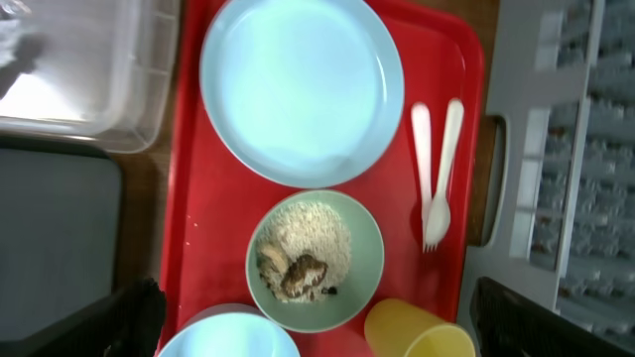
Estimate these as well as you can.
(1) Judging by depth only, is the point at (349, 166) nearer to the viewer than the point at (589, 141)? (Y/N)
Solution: Y
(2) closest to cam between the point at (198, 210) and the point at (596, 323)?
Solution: point at (198, 210)
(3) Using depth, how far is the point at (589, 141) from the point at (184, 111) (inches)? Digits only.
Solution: 18.4
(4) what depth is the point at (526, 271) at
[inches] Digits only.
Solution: 12.1
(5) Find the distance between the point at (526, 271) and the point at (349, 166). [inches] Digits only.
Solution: 7.8
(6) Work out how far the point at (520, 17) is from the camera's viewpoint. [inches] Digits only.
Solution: 13.5
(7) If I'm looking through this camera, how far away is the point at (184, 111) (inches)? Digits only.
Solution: 10.3
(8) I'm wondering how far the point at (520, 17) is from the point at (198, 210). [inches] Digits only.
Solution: 15.1
